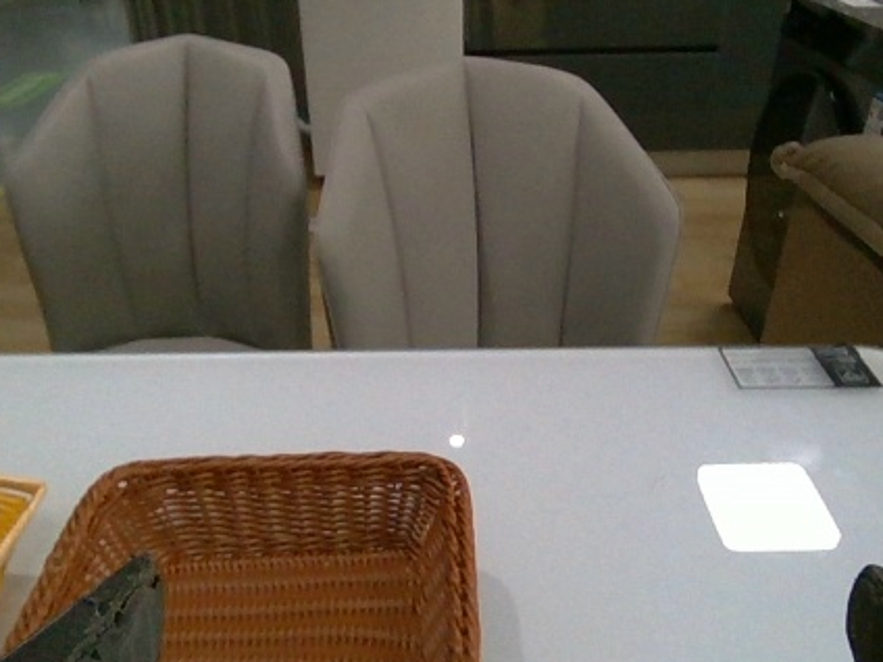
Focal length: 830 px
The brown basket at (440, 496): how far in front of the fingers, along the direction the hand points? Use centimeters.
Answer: 35.3 centimeters
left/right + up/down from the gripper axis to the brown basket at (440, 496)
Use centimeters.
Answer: left: 0.8 centimeters, down: 24.8 centimeters
